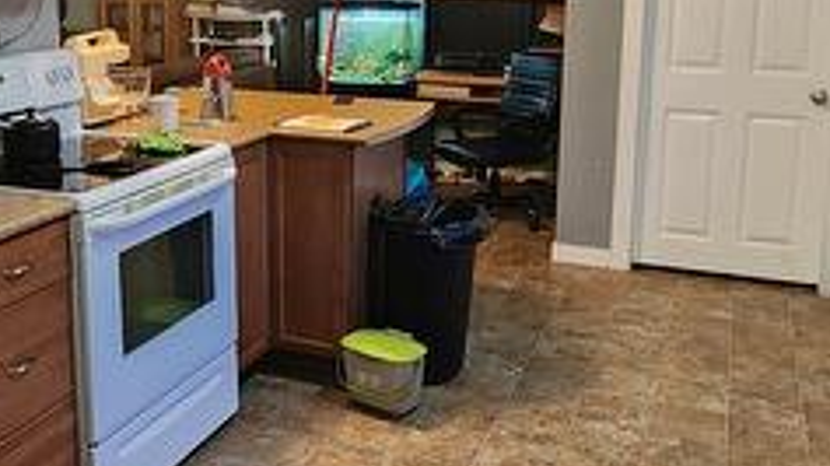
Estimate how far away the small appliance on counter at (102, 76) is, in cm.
337.5
